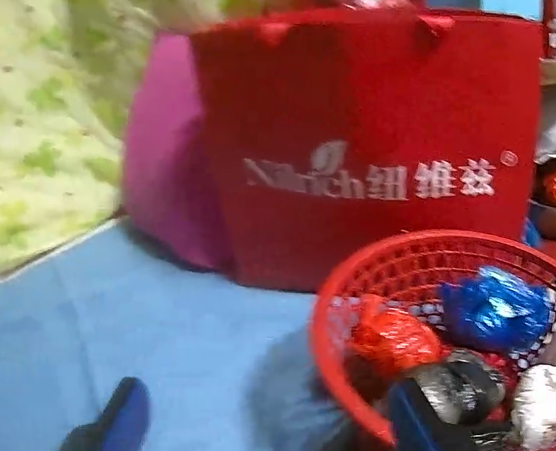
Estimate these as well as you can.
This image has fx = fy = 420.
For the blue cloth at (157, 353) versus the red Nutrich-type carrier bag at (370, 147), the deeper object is the blue cloth.
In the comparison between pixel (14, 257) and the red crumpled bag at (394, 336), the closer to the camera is the red crumpled bag at (394, 336).
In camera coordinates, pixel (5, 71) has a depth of eighty-six centimetres.
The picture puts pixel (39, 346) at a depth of fifty-two centimetres.
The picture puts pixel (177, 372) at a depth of forty-four centimetres.
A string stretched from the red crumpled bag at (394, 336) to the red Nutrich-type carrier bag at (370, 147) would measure seventeen centimetres.
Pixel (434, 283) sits thirty-eight centimetres from the camera.
